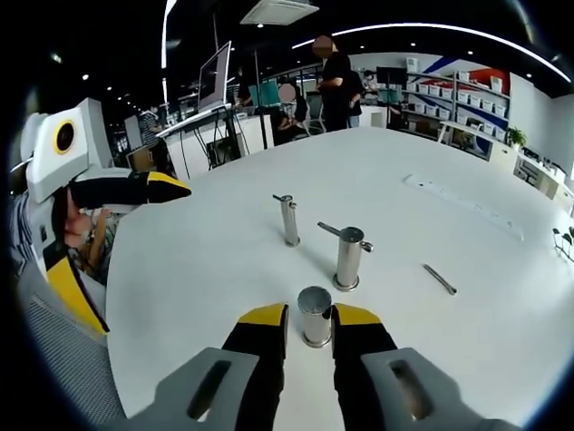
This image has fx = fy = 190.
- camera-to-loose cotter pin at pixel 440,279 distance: 149 millimeters
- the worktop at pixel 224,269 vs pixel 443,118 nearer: the worktop at pixel 224,269
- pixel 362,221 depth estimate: 252 millimeters
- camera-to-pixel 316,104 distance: 2304 millimeters
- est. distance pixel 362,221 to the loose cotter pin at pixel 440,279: 134 millimeters
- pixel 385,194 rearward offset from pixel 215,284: 110 millimeters
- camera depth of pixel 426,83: 3098 millimeters
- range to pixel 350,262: 147 millimeters
